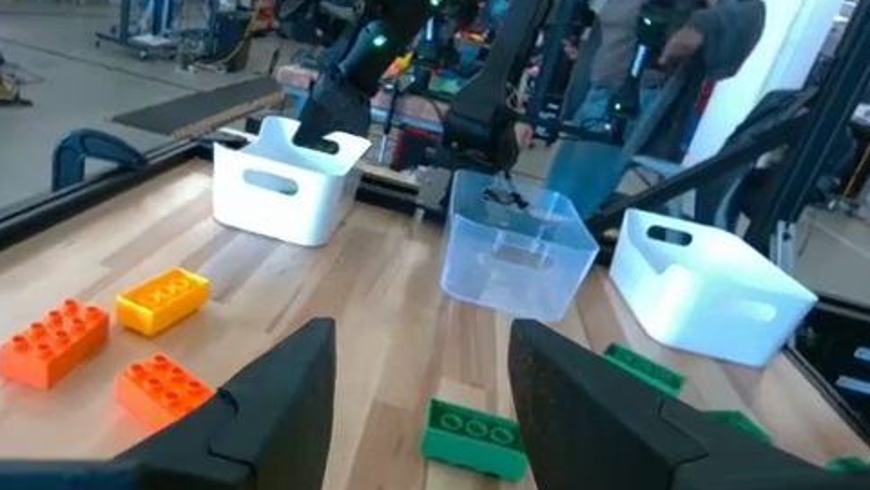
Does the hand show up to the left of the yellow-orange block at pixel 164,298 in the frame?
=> no
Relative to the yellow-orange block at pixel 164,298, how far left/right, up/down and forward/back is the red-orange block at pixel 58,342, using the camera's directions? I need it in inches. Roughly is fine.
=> left: 2 inches, down: 1 inch, back: 3 inches
